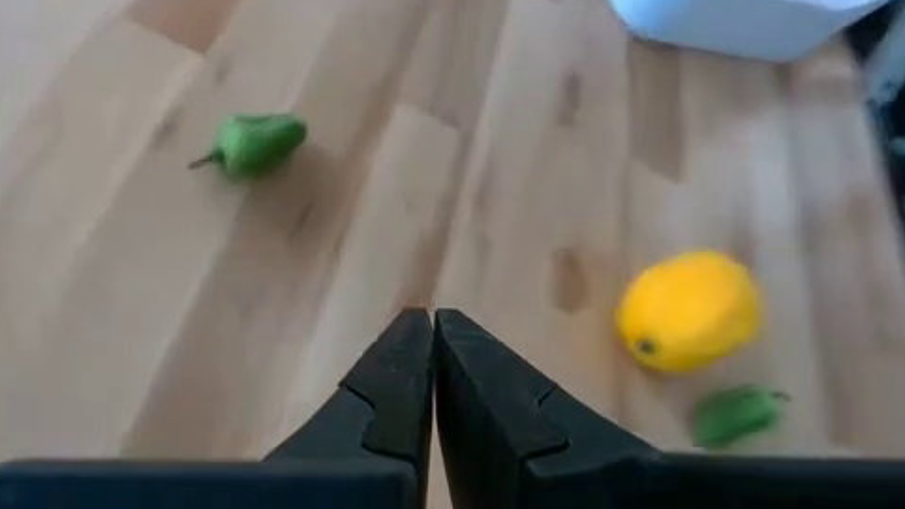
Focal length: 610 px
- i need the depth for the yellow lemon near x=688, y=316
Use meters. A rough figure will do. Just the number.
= 0.25
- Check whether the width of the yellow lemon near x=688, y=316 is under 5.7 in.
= yes
